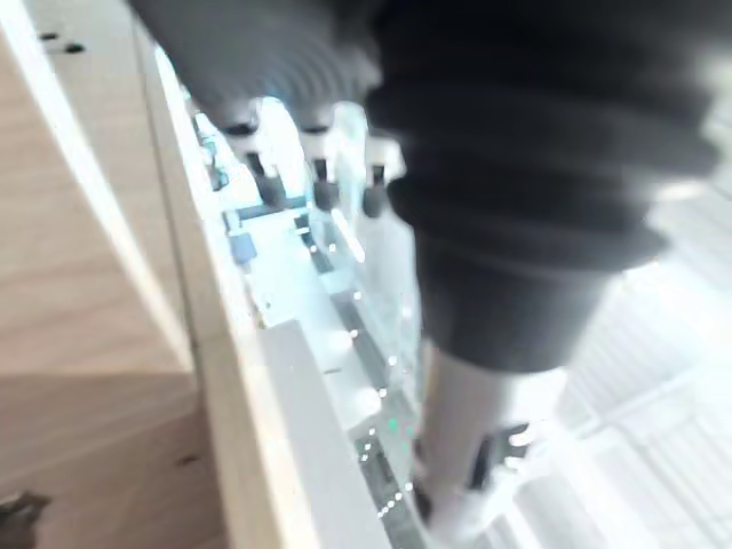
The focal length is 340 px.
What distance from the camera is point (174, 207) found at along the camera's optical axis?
0.197 m

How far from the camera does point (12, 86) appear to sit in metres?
0.060

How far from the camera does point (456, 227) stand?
62 mm

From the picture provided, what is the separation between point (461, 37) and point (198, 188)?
0.213 metres

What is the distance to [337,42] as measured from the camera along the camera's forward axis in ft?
0.212

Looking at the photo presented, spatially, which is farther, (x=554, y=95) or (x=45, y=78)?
(x=45, y=78)

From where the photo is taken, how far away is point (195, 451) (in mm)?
126

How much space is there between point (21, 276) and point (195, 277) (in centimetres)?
9.2

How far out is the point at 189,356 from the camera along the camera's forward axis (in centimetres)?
12.3

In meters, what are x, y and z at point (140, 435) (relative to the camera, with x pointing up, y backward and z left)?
(-0.050, -0.113, 0.076)

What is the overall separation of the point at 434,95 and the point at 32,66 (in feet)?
0.266

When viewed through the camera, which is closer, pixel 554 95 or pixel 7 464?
pixel 554 95

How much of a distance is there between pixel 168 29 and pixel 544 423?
4.90 inches

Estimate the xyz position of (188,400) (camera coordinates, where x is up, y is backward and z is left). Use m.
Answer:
(-0.040, -0.117, 0.063)

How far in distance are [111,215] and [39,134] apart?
0.90 inches

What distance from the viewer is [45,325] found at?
0.082 m

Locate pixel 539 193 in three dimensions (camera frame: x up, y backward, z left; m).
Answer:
(0.015, -0.058, -0.027)

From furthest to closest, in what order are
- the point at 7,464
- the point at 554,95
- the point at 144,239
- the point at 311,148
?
the point at 144,239 > the point at 311,148 > the point at 7,464 > the point at 554,95

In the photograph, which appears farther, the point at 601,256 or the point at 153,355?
the point at 153,355

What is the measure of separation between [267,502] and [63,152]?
0.347 feet

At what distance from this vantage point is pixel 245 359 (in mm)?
145

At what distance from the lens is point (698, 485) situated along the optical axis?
1.557 m

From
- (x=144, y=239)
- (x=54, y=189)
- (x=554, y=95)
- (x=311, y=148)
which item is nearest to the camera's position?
(x=554, y=95)
